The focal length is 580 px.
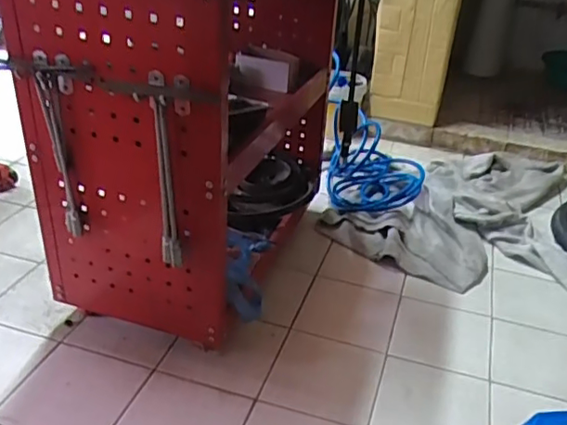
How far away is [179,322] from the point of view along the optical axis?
1086mm

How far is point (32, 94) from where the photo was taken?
3.026ft

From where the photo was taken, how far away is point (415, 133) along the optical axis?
2.30 m

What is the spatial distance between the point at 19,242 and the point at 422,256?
101.7 centimetres

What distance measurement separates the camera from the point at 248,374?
111.6 cm

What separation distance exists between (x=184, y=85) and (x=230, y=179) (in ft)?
2.10

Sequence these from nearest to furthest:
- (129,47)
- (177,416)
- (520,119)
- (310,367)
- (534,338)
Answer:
(129,47), (177,416), (310,367), (534,338), (520,119)

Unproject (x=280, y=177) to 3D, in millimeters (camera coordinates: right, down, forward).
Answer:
(-7, -93, 1549)

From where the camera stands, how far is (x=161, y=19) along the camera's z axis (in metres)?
0.81

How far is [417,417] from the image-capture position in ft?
3.41

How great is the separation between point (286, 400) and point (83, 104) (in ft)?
2.03

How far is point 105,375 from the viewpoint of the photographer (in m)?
1.09

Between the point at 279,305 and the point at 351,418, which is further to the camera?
the point at 279,305

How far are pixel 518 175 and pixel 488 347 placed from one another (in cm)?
91.8

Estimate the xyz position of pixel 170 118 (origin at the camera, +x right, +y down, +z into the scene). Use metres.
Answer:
(-0.168, -0.140, 0.866)

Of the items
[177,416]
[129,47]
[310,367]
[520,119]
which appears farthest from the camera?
[520,119]

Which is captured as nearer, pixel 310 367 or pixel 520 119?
pixel 310 367

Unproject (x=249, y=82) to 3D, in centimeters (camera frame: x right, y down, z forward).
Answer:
(-8.3, -31.7, 141.7)

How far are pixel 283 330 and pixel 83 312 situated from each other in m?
0.41

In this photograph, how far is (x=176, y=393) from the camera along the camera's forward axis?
1064 millimetres

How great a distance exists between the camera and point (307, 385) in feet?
3.56

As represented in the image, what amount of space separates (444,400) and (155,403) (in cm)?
53.0

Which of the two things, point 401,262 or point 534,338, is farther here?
point 401,262
